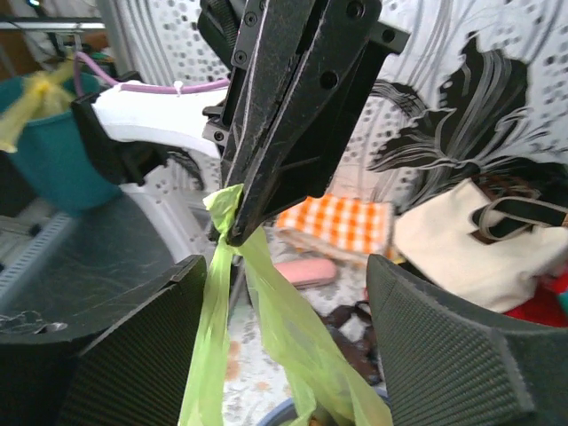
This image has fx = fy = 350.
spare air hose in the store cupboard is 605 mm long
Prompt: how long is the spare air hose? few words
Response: 605 mm long

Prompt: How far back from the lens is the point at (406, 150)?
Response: ~0.750 m

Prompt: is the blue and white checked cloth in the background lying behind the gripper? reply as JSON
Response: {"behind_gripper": true, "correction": "the checked cloth is orange and white, not blue"}

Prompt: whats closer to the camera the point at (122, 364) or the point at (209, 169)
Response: the point at (122, 364)

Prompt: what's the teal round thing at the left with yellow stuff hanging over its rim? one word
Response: Bucket

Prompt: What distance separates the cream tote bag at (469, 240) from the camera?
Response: ~0.694 m

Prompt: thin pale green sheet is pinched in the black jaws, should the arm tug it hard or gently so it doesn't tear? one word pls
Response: Gently

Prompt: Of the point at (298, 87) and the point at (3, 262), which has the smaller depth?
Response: the point at (298, 87)

